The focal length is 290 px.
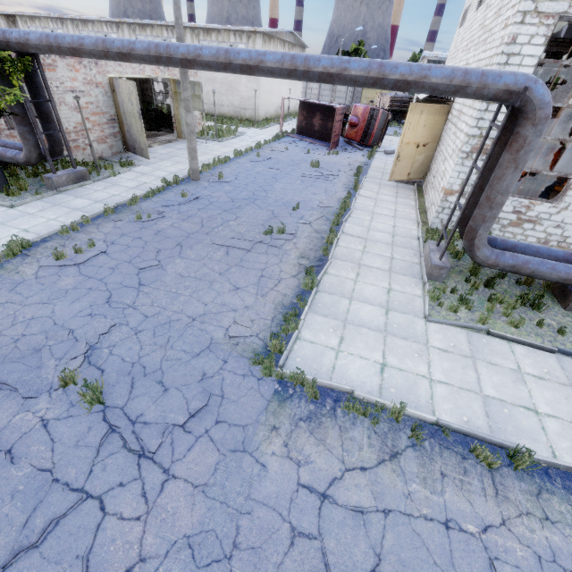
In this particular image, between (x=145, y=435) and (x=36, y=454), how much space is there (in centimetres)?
155

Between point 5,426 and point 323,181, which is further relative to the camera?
point 323,181

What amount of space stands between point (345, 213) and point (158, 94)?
34.4 metres

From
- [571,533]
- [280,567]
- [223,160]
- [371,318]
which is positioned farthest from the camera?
[223,160]

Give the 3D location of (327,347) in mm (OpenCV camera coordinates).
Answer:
(955, 1407, 6574)

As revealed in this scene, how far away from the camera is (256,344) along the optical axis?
6.47 meters

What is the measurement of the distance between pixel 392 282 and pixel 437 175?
836 cm

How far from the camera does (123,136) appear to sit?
1781 cm

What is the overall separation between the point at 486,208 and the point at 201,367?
825 centimetres

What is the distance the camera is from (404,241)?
1129 centimetres

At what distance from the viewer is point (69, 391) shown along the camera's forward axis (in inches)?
206

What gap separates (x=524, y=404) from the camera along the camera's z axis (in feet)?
18.9

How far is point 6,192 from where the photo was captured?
454 inches

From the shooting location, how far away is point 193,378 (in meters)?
5.64

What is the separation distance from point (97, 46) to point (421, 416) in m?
13.0

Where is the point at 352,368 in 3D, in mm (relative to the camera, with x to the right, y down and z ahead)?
(1431, 1776, 6145)

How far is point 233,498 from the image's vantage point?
4129 millimetres

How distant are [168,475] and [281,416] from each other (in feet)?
6.43

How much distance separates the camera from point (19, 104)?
434 inches

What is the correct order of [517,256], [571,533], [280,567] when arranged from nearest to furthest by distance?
[280,567], [571,533], [517,256]

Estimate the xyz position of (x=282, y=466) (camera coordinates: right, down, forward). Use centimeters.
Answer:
(-5, 285, 450)

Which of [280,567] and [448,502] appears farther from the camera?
[448,502]
